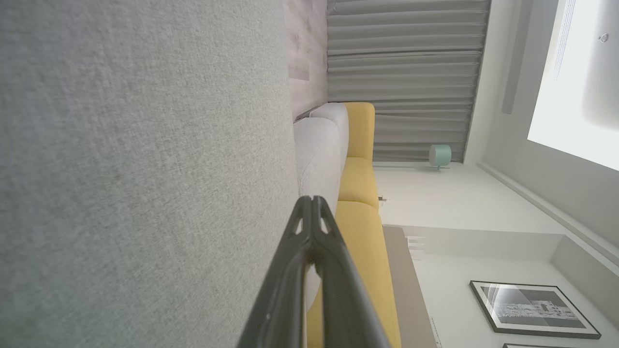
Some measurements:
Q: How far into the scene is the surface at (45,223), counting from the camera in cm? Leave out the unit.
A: 9.0
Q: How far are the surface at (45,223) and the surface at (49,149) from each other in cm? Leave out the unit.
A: 3.0
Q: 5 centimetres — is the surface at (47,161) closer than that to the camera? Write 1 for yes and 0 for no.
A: 0
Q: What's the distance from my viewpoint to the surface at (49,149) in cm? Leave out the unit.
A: 9.0
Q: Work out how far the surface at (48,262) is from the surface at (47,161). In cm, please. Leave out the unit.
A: 4.1
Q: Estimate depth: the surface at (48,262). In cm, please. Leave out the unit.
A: 9.0
